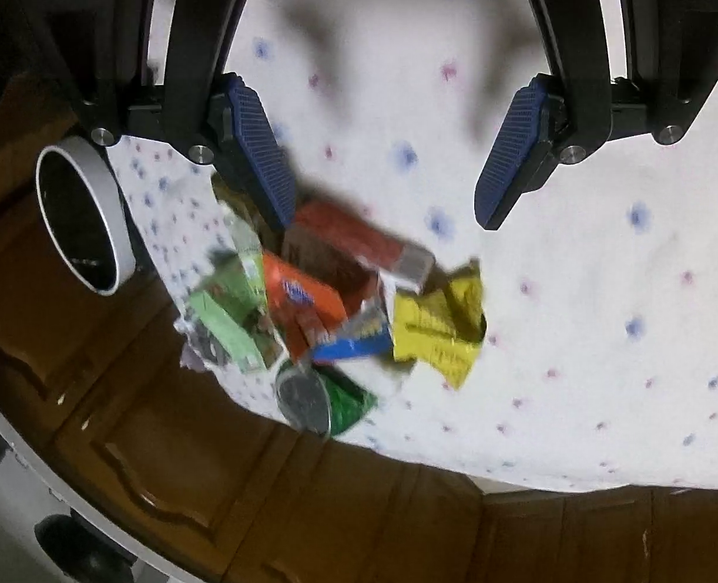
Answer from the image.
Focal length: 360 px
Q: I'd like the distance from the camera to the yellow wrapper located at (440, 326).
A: About 7.4 inches.
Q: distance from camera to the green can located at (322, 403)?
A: About 8.4 inches.
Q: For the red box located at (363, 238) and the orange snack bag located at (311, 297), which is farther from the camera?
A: The red box.
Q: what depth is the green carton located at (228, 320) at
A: About 10.1 inches.
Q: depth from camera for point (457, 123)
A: About 6.2 inches.
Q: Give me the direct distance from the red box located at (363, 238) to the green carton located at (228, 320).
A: About 4.9 inches.
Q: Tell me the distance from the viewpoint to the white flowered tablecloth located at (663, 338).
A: About 6.5 inches.
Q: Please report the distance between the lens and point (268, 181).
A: About 3.7 inches.
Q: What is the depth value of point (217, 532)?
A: About 23.8 inches.
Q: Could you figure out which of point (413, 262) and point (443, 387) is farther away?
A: Point (443, 387).
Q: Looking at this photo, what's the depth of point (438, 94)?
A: About 6.0 inches.
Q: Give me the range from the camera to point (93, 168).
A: About 10.6 inches.
